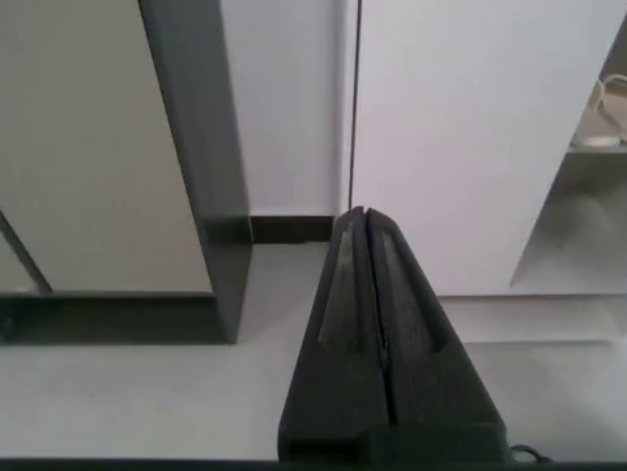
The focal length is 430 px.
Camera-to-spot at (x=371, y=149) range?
0.449m.
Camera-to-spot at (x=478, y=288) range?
0.590m.
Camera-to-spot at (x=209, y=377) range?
0.650m.
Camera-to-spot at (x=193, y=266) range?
0.564m.
